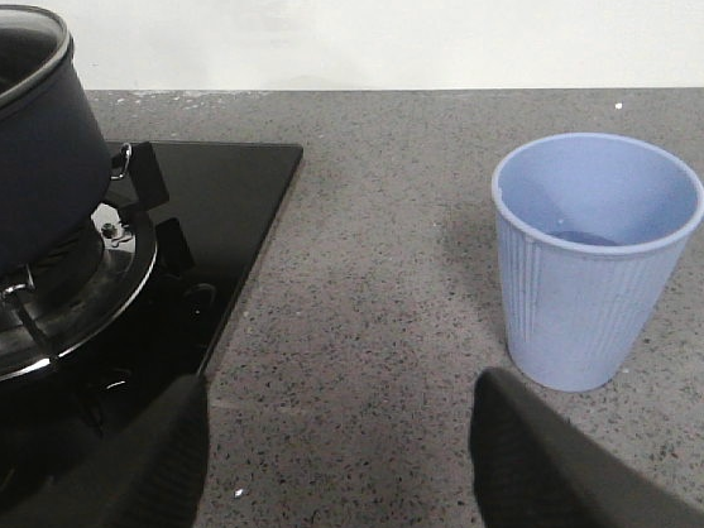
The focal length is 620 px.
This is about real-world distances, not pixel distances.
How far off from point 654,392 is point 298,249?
223 millimetres

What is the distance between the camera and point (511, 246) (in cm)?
26.3

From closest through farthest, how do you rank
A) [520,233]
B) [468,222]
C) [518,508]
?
[518,508] → [520,233] → [468,222]

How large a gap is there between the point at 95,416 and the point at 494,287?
0.234 meters

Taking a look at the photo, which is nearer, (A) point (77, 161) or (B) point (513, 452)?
(B) point (513, 452)

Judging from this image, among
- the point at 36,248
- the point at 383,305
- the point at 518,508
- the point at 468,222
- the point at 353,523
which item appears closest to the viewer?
the point at 518,508

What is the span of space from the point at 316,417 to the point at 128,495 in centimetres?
24.4

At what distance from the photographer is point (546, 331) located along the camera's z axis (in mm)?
283

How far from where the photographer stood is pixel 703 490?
10.89 inches

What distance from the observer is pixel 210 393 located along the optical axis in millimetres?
335

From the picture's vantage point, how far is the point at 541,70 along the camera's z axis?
0.522 metres

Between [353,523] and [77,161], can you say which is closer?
[353,523]

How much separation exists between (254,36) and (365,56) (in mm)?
99

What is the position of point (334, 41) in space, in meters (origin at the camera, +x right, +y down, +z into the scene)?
(-0.015, -0.191, 0.530)

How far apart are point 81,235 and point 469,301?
24.2 centimetres

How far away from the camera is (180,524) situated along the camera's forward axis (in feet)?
0.329

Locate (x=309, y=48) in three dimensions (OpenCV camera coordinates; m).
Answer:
(-0.038, -0.188, 0.539)

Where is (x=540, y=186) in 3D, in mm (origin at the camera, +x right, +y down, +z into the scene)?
(88, -36, 293)

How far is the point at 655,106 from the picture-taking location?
1.638 ft

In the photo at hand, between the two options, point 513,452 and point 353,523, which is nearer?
point 513,452

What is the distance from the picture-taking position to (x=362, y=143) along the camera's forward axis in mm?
501

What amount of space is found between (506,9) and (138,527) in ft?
1.615

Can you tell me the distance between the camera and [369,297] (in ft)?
1.239
